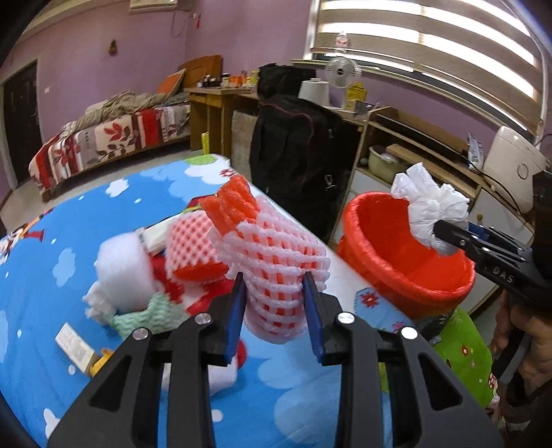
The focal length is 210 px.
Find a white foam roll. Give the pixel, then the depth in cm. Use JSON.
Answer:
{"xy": [124, 269], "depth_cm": 15.9}

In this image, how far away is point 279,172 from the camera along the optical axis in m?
0.93

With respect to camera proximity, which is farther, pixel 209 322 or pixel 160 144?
pixel 160 144

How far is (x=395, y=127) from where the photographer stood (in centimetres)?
63.1

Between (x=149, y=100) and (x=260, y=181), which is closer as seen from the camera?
(x=260, y=181)

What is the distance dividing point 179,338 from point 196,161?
506 millimetres

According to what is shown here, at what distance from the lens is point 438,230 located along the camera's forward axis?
0.16 metres

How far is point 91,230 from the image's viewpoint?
0.27 metres

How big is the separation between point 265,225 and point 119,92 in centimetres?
373.2

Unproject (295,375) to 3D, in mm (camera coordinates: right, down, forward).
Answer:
(20, 139, 163)

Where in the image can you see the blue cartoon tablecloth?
(51, 241)

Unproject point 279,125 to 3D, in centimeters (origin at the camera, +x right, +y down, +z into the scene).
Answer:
(1.8, -43.1, 83.1)

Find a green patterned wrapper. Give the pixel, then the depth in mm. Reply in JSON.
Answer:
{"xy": [148, 314], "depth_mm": 158}

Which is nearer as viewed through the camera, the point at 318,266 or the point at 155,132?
the point at 318,266

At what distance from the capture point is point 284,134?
0.82 m

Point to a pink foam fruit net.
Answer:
(276, 261)

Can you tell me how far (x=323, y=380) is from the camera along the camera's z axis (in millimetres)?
159

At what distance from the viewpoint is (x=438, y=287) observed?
1.034 feet

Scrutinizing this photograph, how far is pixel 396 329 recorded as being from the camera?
201 mm

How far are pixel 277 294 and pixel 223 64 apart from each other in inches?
97.89

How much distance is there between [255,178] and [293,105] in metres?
0.46
